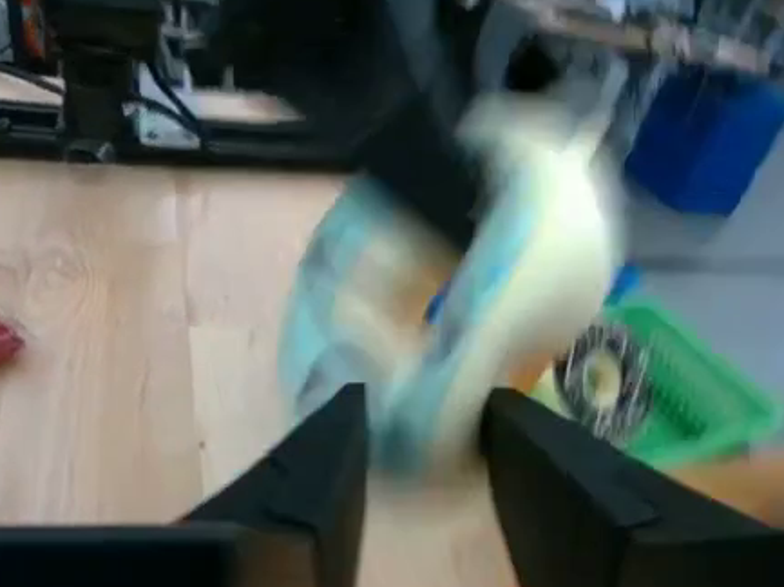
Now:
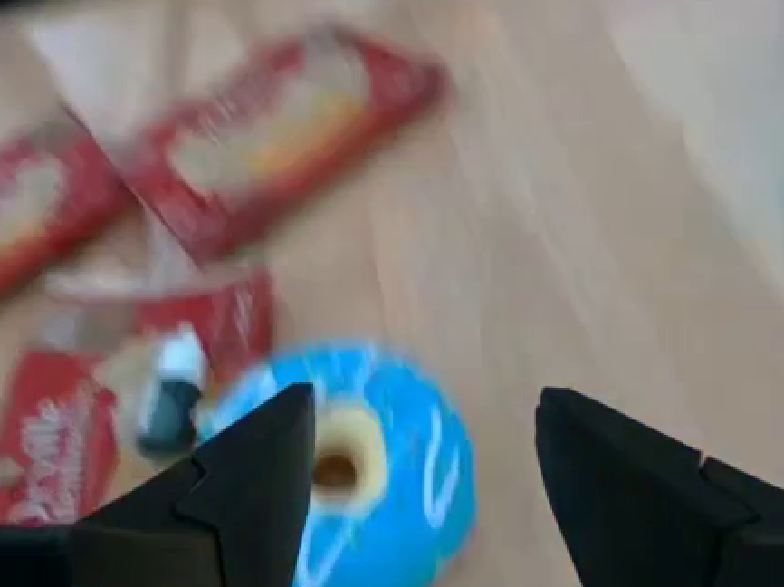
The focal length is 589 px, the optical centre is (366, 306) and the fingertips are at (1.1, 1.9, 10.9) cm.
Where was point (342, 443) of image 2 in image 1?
out of view
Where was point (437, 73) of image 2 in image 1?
[15, 341]
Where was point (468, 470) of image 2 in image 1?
out of view
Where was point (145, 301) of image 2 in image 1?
out of view
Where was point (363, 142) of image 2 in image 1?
out of view
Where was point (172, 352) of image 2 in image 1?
out of view
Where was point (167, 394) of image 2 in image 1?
out of view
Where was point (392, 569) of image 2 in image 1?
out of view
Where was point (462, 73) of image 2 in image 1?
[43, 346]
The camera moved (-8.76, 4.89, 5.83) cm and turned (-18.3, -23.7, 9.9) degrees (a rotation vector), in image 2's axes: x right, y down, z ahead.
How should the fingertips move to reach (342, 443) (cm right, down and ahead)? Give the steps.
In image 1: out of view, so can't triangulate
Depth by eye ~ 16.6 cm
Right of the camera = (x - centre x) * depth / focal length = (342 - 366) * 16.6 / 589 = -0.7 cm
Down from the camera = (y - centre y) * depth / focal length = (443 - 306) * 16.6 / 589 = 3.9 cm
From the fingertips = (right, down, depth) - fingertips = (-0.7, 3.9, 16.6) - (1.1, 1.9, 10.9) = (-1.8, 2.0, 5.7) cm
Would closing now pinch that exact spot? no
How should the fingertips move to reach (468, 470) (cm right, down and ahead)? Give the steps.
In image 1: out of view, so can't triangulate
Depth by eye ~ 16.4 cm
Right of the camera = (x - centre x) * depth / focal length = (468 - 366) * 16.4 / 589 = 2.8 cm
Down from the camera = (y - centre y) * depth / focal length = (470 - 306) * 16.4 / 589 = 4.6 cm
From the fingertips = (right, down, depth) - fingertips = (2.8, 4.6, 16.4) - (1.1, 1.9, 10.9) = (1.7, 2.7, 5.5) cm
Would closing now pinch that exact spot? no
